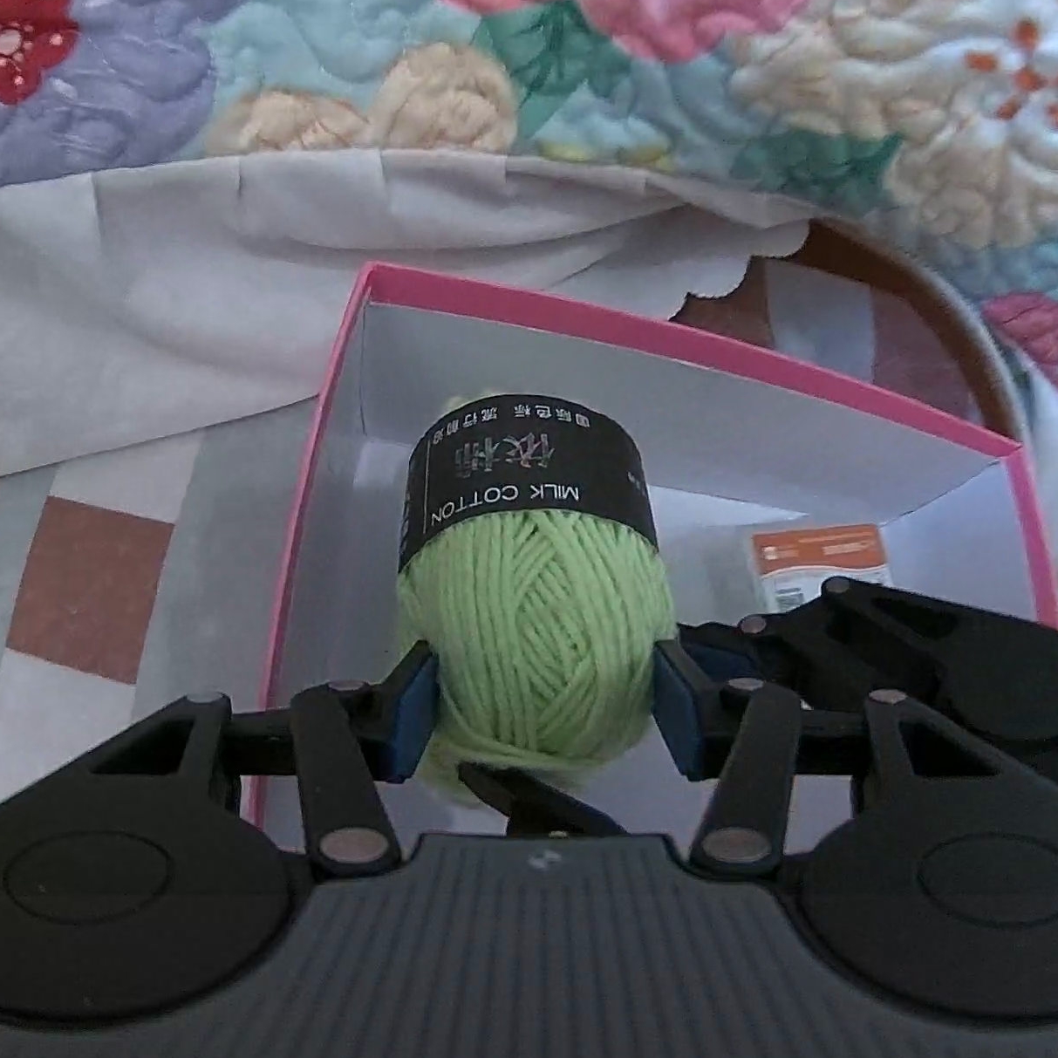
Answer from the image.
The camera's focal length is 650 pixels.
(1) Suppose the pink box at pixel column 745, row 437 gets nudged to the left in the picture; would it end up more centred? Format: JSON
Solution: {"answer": "yes"}
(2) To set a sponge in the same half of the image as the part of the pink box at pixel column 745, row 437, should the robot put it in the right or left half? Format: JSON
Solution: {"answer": "right"}
